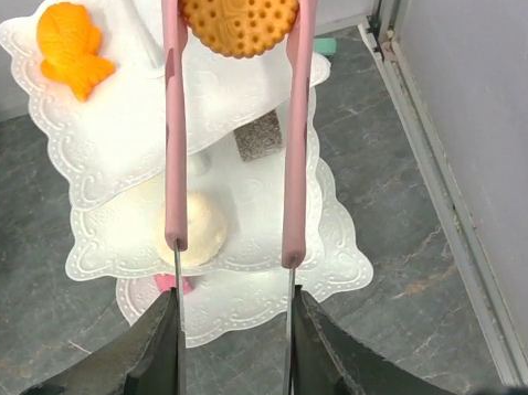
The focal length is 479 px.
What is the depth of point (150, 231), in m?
0.37
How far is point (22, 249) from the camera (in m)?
0.53
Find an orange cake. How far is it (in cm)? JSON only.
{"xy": [68, 44], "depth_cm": 27.0}
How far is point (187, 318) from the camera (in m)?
0.47
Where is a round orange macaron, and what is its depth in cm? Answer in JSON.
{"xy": [240, 13], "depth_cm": 16.0}
